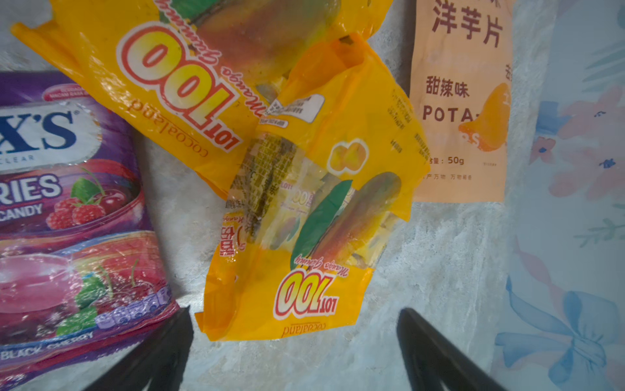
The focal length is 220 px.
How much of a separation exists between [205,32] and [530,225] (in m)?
0.517

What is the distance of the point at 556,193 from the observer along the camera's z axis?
1.123 feet

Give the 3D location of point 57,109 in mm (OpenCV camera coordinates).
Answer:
(-134, -45, 121)

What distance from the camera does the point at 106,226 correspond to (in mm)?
129

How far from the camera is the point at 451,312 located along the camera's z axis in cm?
30.5

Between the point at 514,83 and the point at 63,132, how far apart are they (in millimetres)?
485

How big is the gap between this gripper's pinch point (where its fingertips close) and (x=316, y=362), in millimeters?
175

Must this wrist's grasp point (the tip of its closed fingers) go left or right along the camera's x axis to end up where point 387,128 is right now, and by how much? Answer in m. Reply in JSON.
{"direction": "right", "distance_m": 0.045}

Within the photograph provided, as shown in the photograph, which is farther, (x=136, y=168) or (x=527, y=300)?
(x=527, y=300)

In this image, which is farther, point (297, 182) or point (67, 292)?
point (67, 292)

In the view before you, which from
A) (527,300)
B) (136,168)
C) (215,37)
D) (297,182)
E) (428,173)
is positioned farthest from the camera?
(527,300)

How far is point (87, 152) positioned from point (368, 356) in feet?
1.022

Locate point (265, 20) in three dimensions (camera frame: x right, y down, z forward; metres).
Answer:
(-0.018, -0.089, 0.120)

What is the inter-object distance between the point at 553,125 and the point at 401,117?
431 millimetres

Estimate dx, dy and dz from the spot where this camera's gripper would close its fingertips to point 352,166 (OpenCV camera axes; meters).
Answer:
(0.026, -0.064, 0.011)

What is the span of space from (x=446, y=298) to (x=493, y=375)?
19.8cm

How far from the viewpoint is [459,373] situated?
0.201 ft

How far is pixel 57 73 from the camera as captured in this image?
5.09 inches

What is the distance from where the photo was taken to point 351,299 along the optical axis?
0.439 ft

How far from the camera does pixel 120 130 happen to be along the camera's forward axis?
0.431 feet

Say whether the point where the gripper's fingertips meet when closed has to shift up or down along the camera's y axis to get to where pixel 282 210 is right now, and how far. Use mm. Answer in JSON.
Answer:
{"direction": "up", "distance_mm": 45}

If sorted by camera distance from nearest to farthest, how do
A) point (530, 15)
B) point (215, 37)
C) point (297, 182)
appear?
point (297, 182), point (215, 37), point (530, 15)

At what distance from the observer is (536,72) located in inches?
12.76

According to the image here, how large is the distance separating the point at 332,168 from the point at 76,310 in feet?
0.542

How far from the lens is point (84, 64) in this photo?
0.332 ft

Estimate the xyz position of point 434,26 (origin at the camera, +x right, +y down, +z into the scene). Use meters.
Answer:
(0.127, -0.147, 0.204)

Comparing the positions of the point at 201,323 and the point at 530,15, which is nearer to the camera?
the point at 201,323
